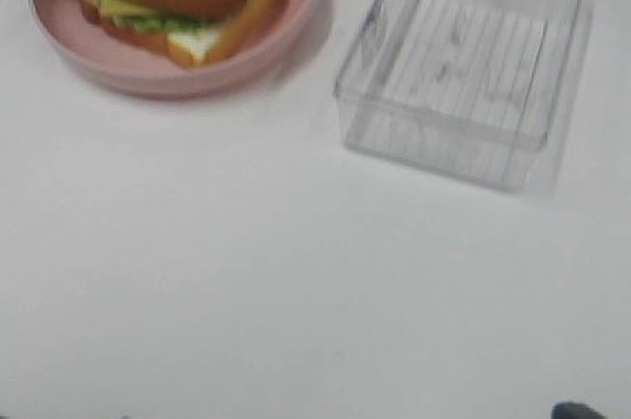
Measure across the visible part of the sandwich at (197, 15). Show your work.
Real span ≈ 13.4 cm
Endpoints: (84, 15), (274, 15)
Apparent span = 274 - 84 = 190 px
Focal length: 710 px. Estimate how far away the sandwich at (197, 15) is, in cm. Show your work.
Depth = focal length · real span / apparent span = 710 · 13.4 / 190 = 50.1 cm
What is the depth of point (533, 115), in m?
0.481
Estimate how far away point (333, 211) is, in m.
0.436
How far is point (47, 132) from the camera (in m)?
0.466
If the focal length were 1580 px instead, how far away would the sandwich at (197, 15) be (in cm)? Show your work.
Depth = focal length · real span / apparent span = 1580 · 13.4 / 190 = 111.4 cm
